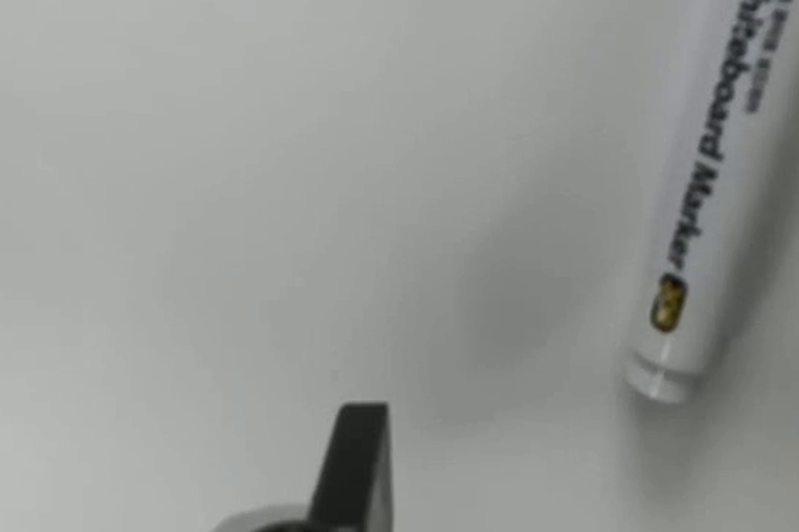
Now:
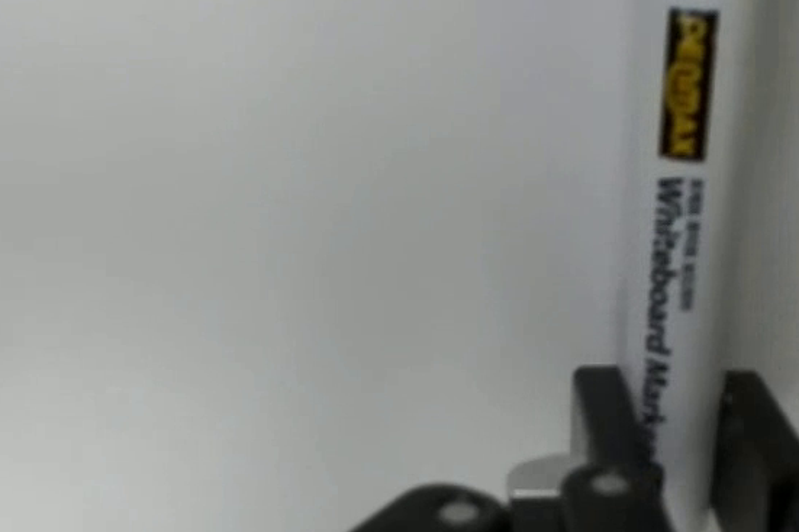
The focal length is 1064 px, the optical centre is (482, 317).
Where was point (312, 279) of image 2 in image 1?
[382, 276]
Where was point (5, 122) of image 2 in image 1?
[92, 76]
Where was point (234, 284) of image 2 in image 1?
[302, 271]
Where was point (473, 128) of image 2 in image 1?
[574, 152]
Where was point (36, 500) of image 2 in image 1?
[69, 449]
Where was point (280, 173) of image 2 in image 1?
[368, 168]
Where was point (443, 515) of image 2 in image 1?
on the gripper
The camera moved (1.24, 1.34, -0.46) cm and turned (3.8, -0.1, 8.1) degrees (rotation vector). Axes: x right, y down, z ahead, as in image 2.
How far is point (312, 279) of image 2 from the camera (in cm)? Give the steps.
In image 1: (382, 276)
Lens distortion: small
With the camera's turn undone = (382, 276) rotated by (-3.8, 0.1, -8.1) degrees = (384, 361)
Shift in y = 361 − 279 = 82 px
Pixels from centre = 361 − 317 = 44 px
Depth = (focal length × move down − pixels from centre × move ahead) / shift = (1064 × 1.34 − 44 × (-0.46)) / 82 = (1425.76 − (-20.24)) / 82 = 1446 / 82 = 17.6 cm
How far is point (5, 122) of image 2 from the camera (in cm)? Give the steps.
In image 1: (92, 76)
Lens distortion: small
With the camera's turn undone = (92, 76) rotated by (-3.8, 0.1, -8.1) degrees = (74, 205)
Shift in y = 205 − 122 = 83 px
Pixels from centre = 205 − 317 = -112 px
Depth = (focal length × move down − pixels from centre × move ahead) / shift = (1064 × 1.34 − (-112) × (-0.46)) / 83 = (1425.76 − 51.52) / 83 = 1374.24 / 83 = 16.6 cm
